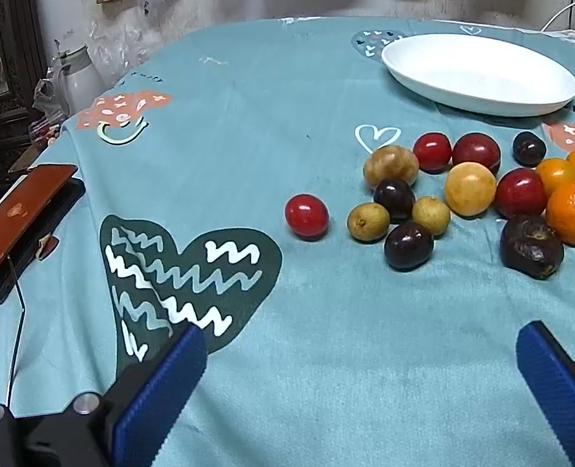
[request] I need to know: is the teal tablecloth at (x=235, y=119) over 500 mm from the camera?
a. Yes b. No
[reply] b
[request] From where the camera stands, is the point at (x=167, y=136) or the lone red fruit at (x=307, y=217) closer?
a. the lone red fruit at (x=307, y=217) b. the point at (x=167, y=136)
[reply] a
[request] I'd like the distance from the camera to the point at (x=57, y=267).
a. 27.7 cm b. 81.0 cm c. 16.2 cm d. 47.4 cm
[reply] a
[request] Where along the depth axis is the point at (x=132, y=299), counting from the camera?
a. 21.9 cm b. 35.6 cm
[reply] a
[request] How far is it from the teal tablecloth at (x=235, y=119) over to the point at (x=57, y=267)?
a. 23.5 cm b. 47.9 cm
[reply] a
